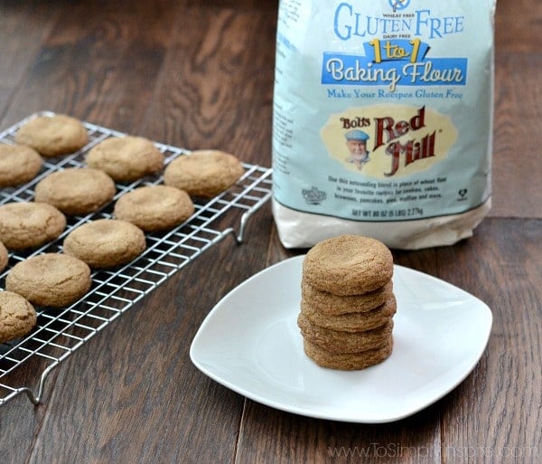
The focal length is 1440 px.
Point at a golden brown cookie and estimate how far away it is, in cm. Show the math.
Pixel: (351, 317)
Edge pixels: (309, 319), (392, 316)
Apparent size = √((392 − 309)² + (319 − 316)²) = 83 px
Actual size ≈ 5.9 cm
Depth = focal length × actual size / apparent size = 1440 × 5.9 / 83 = 102.4 cm
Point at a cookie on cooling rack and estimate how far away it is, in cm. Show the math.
Pixel: (50, 279)
Edge pixels: (5, 279), (91, 279)
Apparent size = 91 − 5 = 86 px
Actual size ≈ 6.7 cm
Depth = focal length × actual size / apparent size = 1440 × 6.7 / 86 = 112.2 cm
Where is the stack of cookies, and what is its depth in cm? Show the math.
Pixel: (348, 303)
Edge pixels: (345, 369), (350, 235)
Apparent size = √((350 − 345)² + (369 − 235)²) = 134 px
Actual size ≈ 9.5 cm
Depth = focal length × actual size / apparent size = 1440 × 9.5 / 134 = 102.1 cm
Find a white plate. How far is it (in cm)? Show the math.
Pixel: (317, 392)
Edge pixels: (192, 348), (482, 348)
Apparent size = 482 − 192 = 290 px
Actual size ≈ 21.3 cm
Depth = focal length × actual size / apparent size = 1440 × 21.3 / 290 = 105.8 cm
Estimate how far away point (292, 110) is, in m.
1.166
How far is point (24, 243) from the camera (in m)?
1.180
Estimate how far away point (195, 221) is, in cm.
123.8
